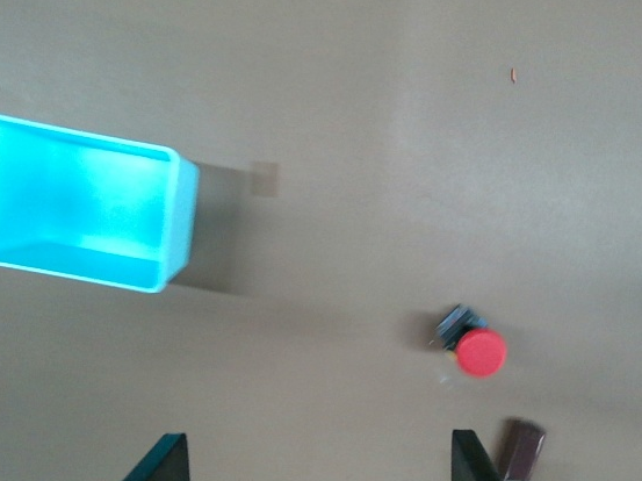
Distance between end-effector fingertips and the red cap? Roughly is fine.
23 centimeters
